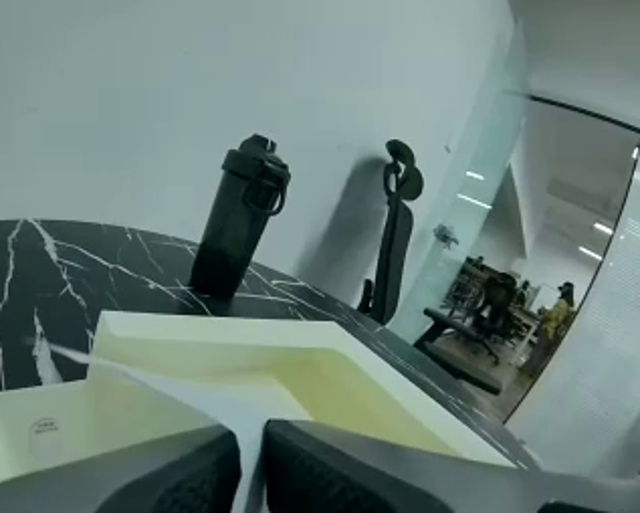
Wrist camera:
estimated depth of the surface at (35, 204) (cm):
44
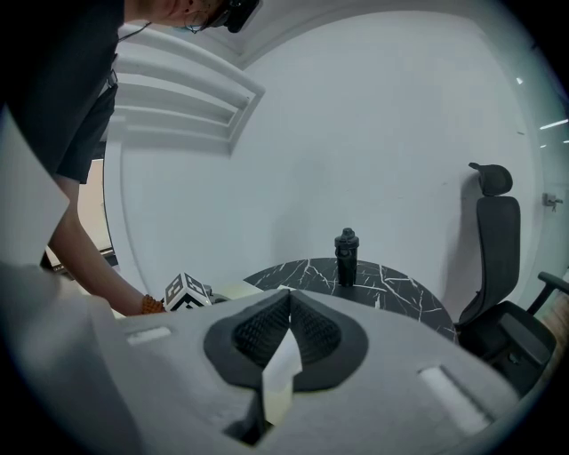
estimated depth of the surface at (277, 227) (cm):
108
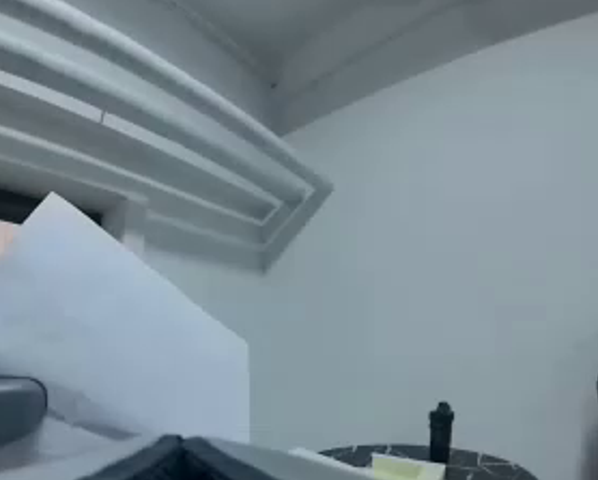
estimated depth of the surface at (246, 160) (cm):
169
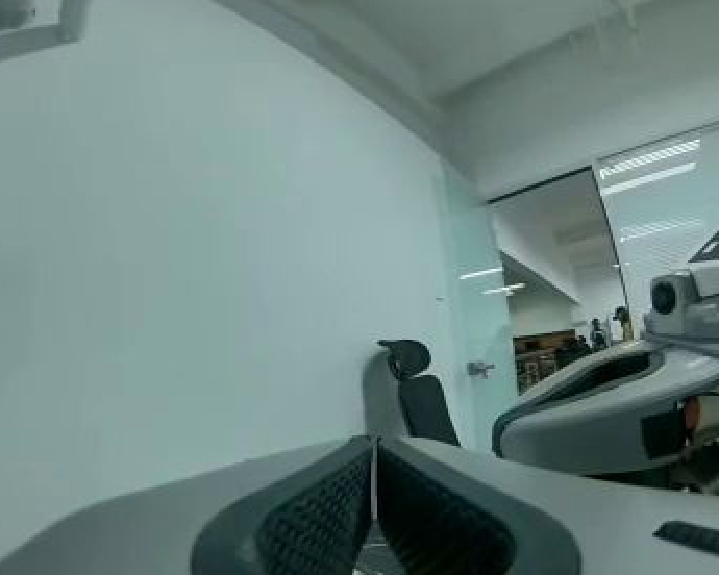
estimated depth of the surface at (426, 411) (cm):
116
